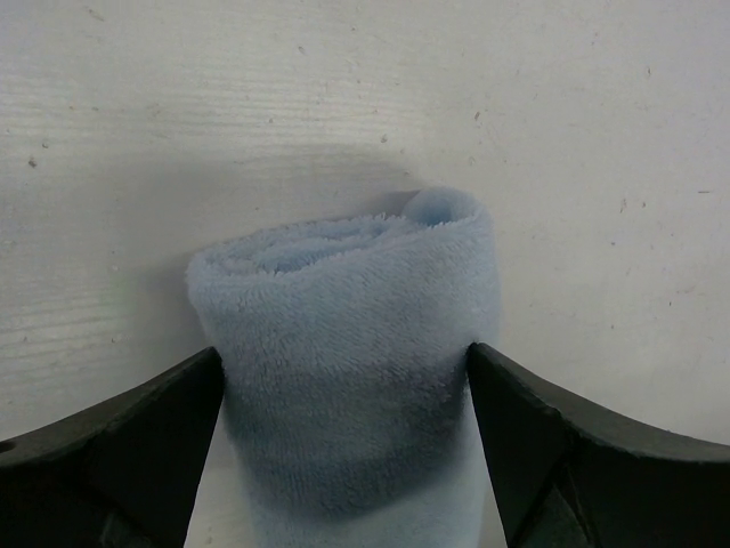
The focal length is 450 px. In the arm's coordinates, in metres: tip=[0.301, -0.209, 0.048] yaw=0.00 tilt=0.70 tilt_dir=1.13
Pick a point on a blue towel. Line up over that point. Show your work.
Blue towel: pixel (342, 284)
Going straight down, the gripper lands at: (347, 351)
Offset right in the image ≈ -0.006 m
Offset up in the image ≈ 0.026 m
Image right, in the arm's axes = (cos(yaw), sin(yaw)) = (cos(0.00), sin(0.00)) = (1.000, 0.000)
Image up, in the arm's axes = (-sin(yaw), cos(yaw)) = (0.000, 1.000)
Move = offset right × image right + offset up × image up = -0.006 × (1.000, 0.000) + 0.026 × (0.000, 1.000) = (-0.006, 0.026) m
Target = tip + move = (0.301, -0.209) + (-0.006, 0.026) = (0.295, -0.183) m
Distance to move = √((-0.006)² + 0.026²) = 0.027 m
Lined up before the move (within 0.02 m)? 0.027 ≥ 0.02, so no
